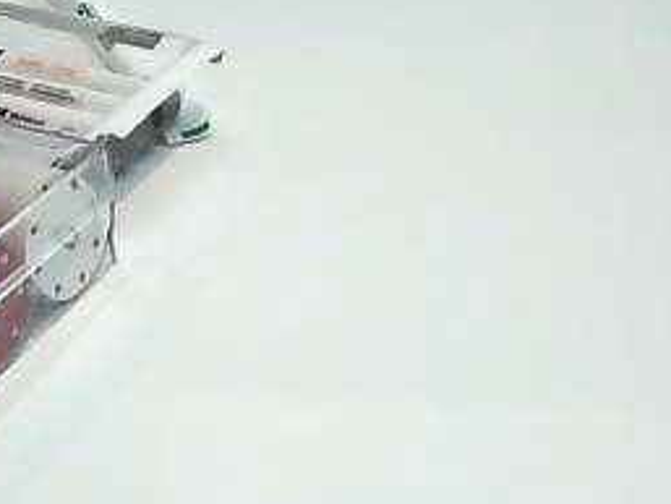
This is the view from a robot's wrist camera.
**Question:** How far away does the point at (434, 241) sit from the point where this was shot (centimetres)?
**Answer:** 39.2 centimetres from the camera.

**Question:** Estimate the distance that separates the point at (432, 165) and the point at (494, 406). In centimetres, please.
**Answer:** 13.0 centimetres or so.

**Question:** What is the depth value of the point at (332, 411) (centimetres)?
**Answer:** The depth is 32.4 centimetres.

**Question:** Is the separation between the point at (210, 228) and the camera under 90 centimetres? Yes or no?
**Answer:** Yes.

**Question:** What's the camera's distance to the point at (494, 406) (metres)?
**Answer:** Around 0.326 metres.

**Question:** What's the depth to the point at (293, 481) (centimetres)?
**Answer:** Maybe 30.1 centimetres.

